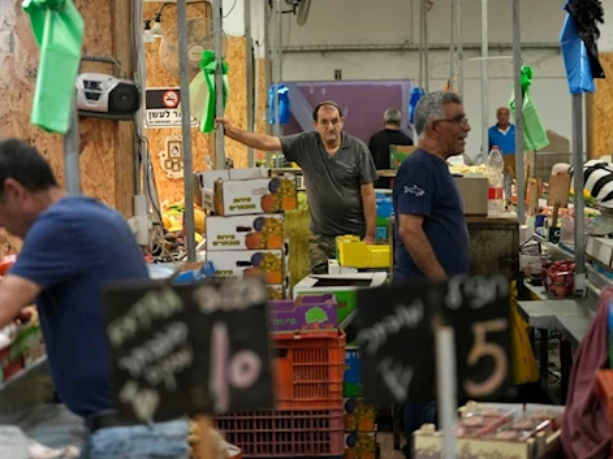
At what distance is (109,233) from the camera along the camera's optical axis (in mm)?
3393

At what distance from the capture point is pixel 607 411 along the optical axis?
3.62 metres

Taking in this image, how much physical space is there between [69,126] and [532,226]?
5.53m

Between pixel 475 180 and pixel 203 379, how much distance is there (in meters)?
4.56

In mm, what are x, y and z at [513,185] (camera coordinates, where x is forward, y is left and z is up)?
(12218, -2229, 477)

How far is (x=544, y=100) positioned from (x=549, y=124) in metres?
0.52

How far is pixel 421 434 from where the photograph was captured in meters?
4.05

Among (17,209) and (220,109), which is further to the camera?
(220,109)

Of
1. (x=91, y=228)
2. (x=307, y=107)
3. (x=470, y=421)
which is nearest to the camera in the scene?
(x=91, y=228)

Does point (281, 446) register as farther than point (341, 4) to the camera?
No

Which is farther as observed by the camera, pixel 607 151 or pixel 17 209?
pixel 607 151

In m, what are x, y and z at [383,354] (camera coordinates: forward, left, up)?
(2.87, -0.19, -0.32)

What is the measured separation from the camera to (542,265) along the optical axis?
23.0ft

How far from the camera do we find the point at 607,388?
11.0 feet

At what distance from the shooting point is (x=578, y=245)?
20.4ft

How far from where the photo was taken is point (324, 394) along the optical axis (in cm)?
525

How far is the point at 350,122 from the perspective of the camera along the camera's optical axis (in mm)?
17576

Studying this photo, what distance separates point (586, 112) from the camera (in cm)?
2179

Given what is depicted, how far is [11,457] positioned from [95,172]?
11.5 ft

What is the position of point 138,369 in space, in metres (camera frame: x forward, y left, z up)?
(2.69, 0.40, -0.33)

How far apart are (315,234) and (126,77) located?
2.19m

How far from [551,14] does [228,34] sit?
7904 mm

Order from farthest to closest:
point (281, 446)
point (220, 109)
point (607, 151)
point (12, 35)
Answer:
point (607, 151), point (220, 109), point (12, 35), point (281, 446)
